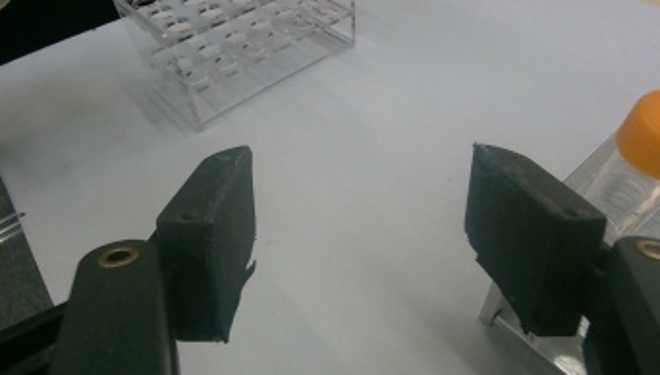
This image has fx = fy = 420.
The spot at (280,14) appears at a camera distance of 30.2 centimeters.
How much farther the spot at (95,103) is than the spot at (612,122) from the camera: 6.2 centimeters.
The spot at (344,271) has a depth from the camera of 21.8 centimeters.
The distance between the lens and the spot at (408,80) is 32.0 centimeters.
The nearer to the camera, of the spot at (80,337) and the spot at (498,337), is the spot at (80,337).
